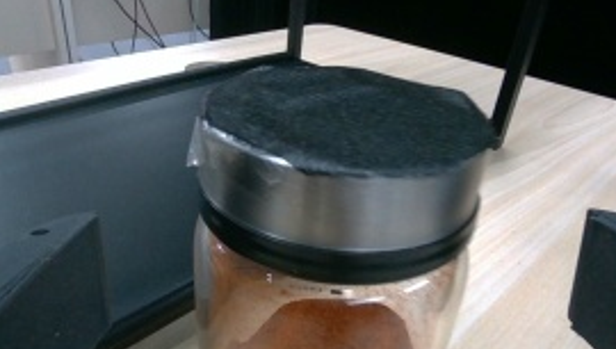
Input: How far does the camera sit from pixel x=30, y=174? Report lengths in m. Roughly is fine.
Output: Roughly 0.26 metres.
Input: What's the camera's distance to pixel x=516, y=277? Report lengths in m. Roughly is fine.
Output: Roughly 0.22 metres.
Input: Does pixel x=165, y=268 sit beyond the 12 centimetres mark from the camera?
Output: Yes.
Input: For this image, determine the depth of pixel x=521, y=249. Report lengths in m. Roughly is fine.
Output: Roughly 0.24 metres.
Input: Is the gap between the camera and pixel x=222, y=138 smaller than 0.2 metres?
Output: Yes.
